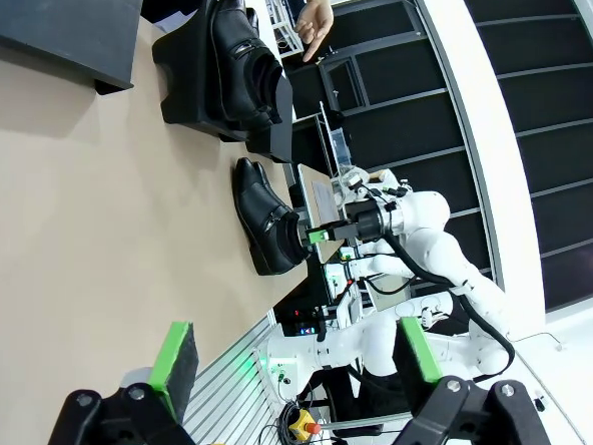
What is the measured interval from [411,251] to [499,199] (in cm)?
423.0

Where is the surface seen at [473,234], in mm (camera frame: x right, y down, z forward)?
(2434, 154, 4602)

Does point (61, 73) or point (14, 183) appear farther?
point (61, 73)

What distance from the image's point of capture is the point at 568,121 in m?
3.918

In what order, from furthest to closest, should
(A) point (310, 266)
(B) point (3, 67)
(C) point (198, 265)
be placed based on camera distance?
(A) point (310, 266) → (C) point (198, 265) → (B) point (3, 67)

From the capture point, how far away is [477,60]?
426.5 centimetres

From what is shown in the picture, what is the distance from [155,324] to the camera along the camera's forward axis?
1.400 ft

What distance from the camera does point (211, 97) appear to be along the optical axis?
1.899 feet

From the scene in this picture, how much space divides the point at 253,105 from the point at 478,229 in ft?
15.636

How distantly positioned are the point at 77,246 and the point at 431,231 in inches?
27.08

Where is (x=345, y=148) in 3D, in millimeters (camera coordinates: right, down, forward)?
(690, -1048, 5067)

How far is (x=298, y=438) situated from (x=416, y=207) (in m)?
0.795

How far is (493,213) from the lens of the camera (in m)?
4.289

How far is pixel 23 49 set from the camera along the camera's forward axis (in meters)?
0.224

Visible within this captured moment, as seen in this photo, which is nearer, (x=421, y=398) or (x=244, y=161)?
(x=421, y=398)

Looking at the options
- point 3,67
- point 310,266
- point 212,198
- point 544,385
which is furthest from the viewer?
point 544,385

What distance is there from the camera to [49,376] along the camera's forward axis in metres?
0.251

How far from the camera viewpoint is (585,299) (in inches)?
155.41

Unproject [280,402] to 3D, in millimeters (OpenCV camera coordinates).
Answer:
(-47, 545, 1010)

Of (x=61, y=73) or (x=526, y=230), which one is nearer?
(x=61, y=73)

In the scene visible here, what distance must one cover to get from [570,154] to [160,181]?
17.470ft

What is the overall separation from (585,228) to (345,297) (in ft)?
13.102

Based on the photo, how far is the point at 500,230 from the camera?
4265mm
